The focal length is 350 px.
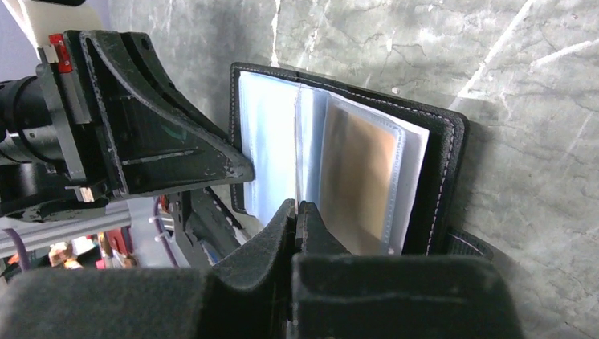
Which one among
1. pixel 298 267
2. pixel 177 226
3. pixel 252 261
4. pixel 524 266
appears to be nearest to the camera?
pixel 298 267

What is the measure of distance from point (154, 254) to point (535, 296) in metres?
0.599

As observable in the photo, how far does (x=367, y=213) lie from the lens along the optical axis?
0.474 ft

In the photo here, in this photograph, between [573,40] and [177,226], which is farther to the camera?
[177,226]

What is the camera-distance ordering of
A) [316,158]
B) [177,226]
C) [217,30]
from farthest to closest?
[177,226] > [217,30] > [316,158]

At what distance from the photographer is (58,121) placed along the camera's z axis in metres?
0.202

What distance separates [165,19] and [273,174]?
23.9cm

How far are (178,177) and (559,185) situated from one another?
0.671ft

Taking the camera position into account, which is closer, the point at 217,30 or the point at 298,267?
the point at 298,267

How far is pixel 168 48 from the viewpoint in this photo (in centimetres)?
35.8

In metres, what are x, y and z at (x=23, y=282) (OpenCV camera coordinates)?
(-0.027, 0.011, 0.035)

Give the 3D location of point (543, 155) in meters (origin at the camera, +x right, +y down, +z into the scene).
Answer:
(0.071, -0.004, 0.098)

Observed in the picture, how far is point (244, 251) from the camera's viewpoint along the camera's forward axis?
9.4 cm

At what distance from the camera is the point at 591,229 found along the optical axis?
9.2 cm

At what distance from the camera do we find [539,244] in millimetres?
103

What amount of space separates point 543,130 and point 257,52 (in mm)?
166

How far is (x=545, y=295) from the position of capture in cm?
10.4

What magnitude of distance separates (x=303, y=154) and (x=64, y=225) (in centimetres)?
60.1

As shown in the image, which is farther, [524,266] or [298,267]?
[524,266]

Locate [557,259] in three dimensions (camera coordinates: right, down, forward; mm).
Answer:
(77, 27, 100)

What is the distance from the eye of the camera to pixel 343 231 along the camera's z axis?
6.45 inches

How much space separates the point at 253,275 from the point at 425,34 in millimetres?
101

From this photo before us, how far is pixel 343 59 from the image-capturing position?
15.8cm
